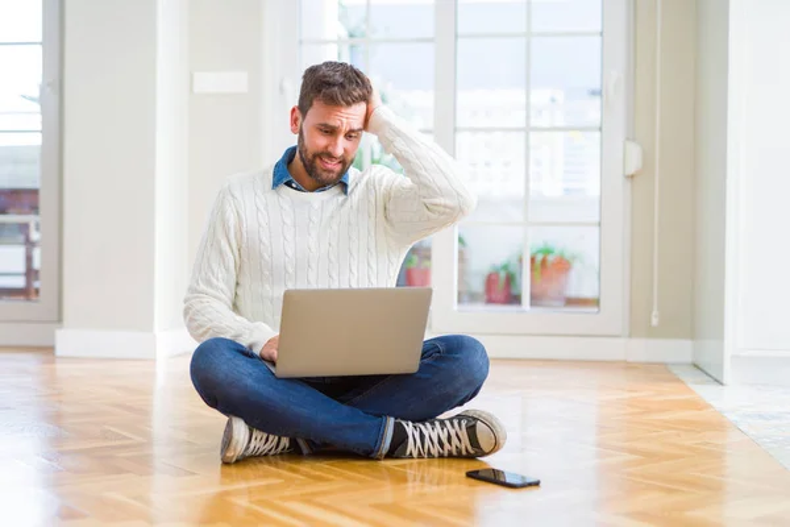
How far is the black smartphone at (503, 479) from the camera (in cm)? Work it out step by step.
Edge pixels: (468, 471), (538, 486)
Real size parallel to the image plane ≈ 15.2 cm
Size in the image = √((538 − 468)² + (486 − 471)²) = 72 px
Focal length ≈ 1100 px
Depth = focal length × real size ÷ size in the image = 1100 × 15.2 ÷ 72 = 232.2 cm
